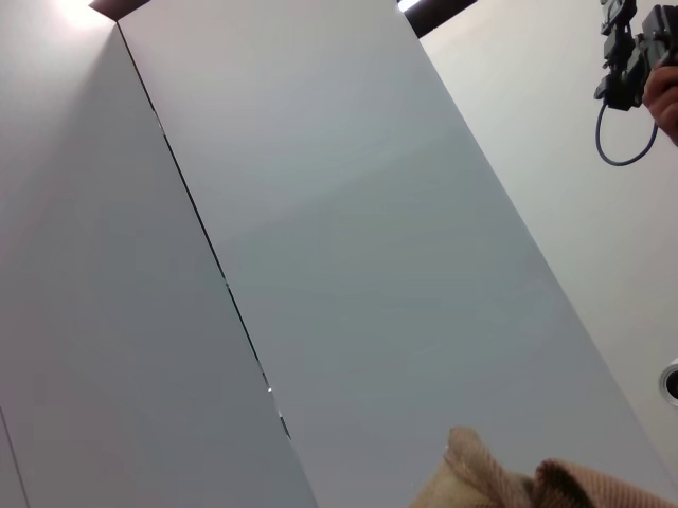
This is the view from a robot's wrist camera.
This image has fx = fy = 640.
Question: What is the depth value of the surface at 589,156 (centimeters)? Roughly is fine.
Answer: 220 cm, roughly.

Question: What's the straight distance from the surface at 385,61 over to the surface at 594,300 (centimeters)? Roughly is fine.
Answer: About 150 cm apart.

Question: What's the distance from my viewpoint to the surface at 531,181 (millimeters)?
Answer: Roughly 2250 mm.

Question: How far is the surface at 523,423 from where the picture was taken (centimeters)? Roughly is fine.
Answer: Its depth is about 88 cm.

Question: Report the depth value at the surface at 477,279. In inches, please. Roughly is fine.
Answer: Estimated at 36 in.

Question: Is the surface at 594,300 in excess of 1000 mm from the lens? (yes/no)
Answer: yes

